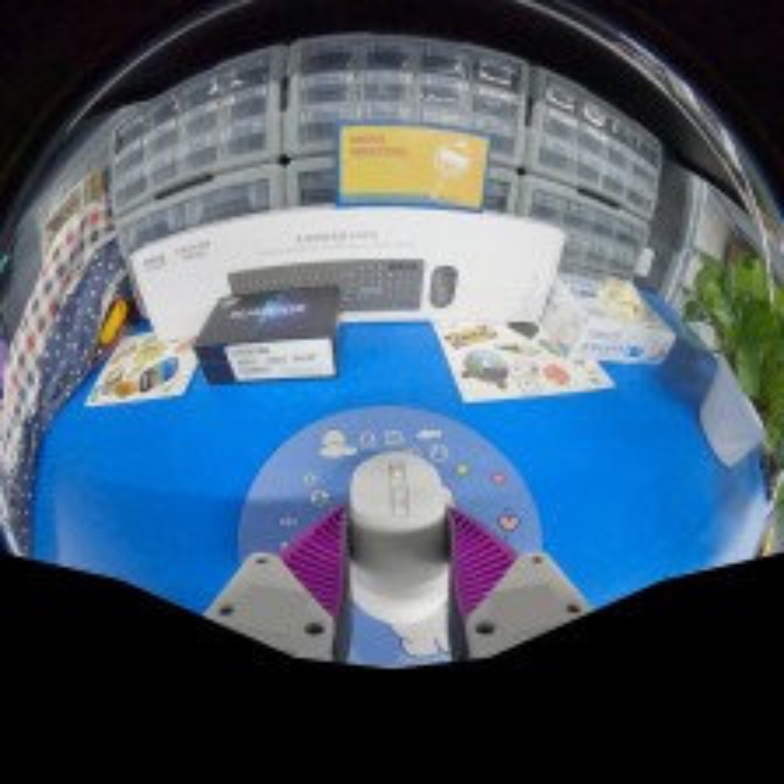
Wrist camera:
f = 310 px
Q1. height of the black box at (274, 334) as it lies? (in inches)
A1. 2.1 inches.

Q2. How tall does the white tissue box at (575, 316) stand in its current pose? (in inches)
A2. 2.7 inches.

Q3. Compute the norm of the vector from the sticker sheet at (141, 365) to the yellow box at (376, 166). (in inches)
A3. 14.5 inches.

